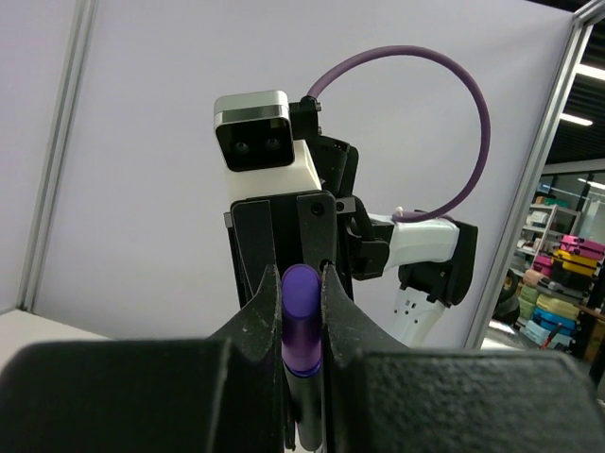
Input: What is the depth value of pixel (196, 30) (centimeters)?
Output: It's roughly 79.9 centimeters from the lens.
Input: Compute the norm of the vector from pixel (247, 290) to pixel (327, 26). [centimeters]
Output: Estimated: 73.9 centimeters.
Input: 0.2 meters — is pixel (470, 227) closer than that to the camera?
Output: nope
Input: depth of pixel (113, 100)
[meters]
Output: Roughly 0.826 meters.
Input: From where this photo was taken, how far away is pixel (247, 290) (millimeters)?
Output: Around 209 millimeters.
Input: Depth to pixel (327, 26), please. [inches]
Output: Roughly 30.7 inches from the viewpoint.
